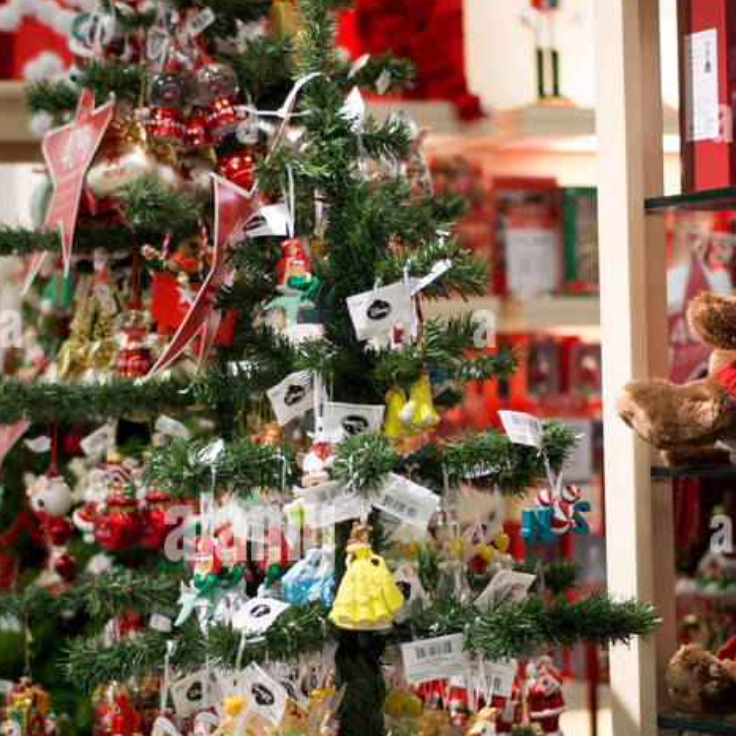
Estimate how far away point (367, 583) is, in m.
2.31
